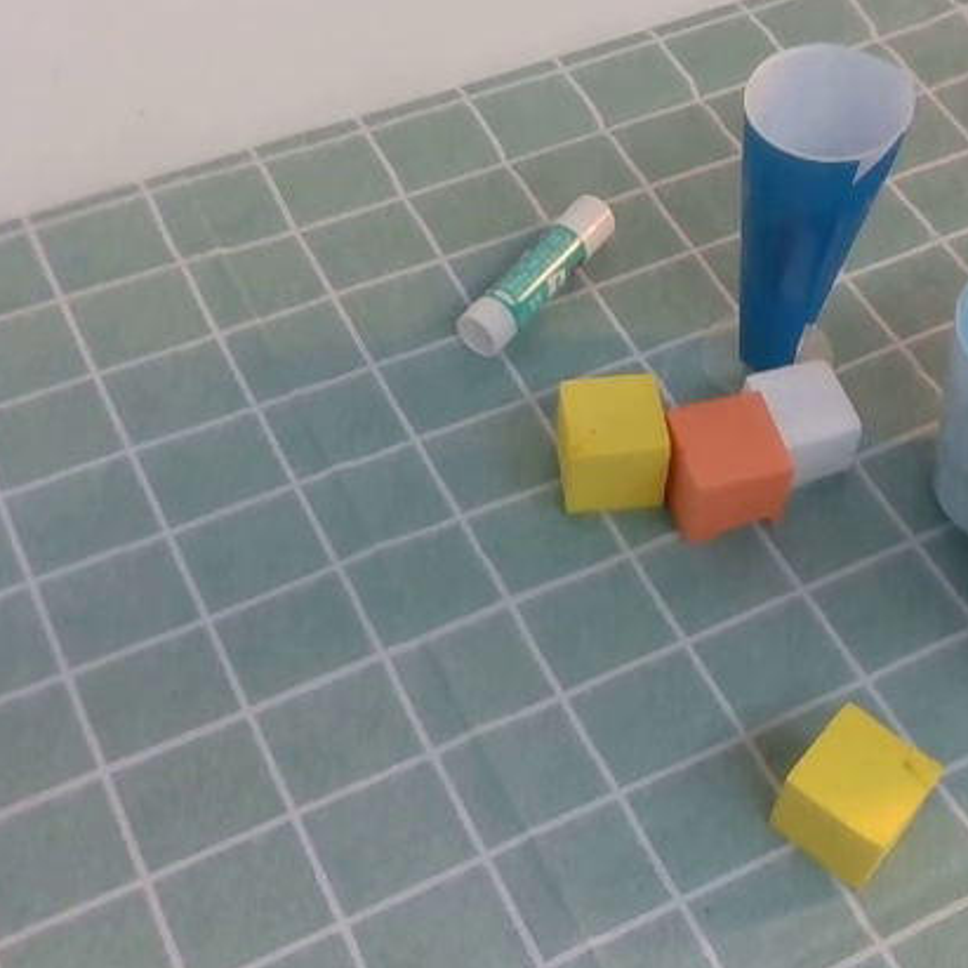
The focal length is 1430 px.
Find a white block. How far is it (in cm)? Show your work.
Location: (816, 415)
Opposite edges: (784, 367), (837, 472)
Apparent span = sqrt((837 - 784)^2 + (472 - 367)^2) = 118 px
Actual span ≈ 4.4 cm
Distance from the camera = focal length * actual span / apparent span = 1430 * 4.4 / 118 = 53.3 cm
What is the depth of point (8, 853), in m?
0.446
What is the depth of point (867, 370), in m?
0.566
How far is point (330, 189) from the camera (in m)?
0.608
